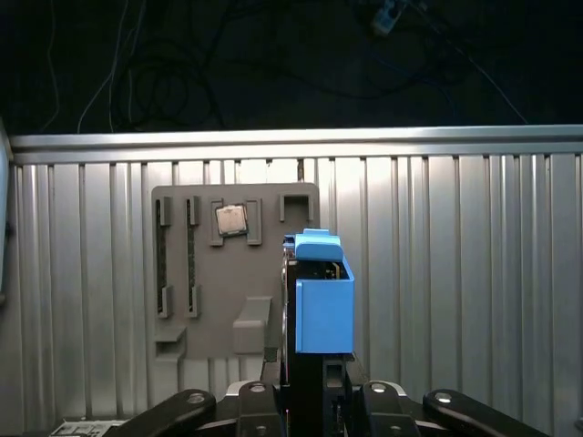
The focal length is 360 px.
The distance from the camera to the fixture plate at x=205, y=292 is 17.6 inches.
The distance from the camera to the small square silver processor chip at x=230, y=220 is 17.2 inches.
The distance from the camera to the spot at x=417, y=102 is 50.4 inches.
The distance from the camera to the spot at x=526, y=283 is 18.1 inches.
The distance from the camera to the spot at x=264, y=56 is 49.9 inches.
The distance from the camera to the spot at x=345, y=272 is 4.9 inches.
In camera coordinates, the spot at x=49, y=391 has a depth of 18.0 inches.
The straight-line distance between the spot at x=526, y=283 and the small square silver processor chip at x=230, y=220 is 15.3 inches.
